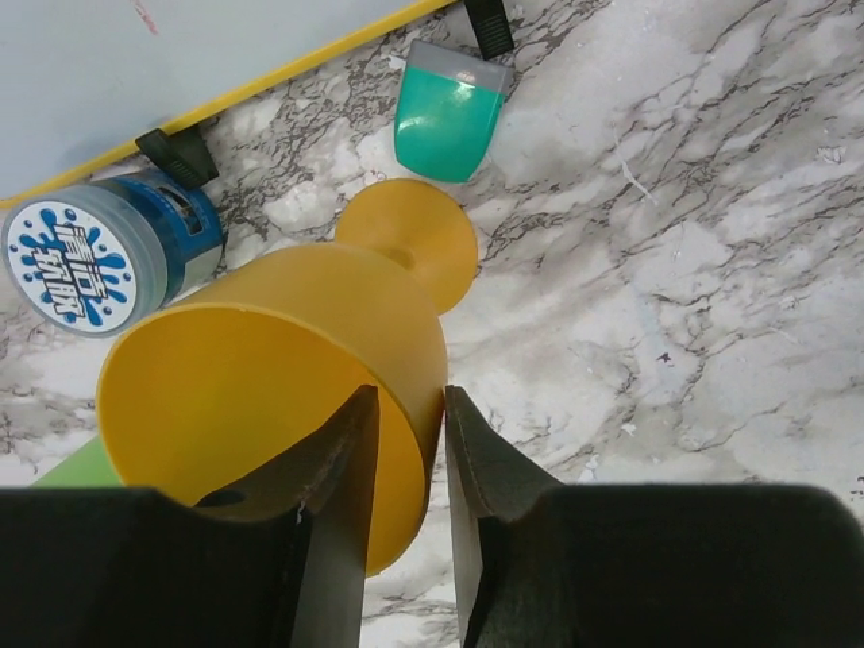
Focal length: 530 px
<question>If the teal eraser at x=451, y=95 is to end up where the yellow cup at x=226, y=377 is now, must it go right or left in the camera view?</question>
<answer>Left</answer>
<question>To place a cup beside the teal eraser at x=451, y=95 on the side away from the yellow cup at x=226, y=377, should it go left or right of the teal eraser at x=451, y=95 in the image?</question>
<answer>Right</answer>
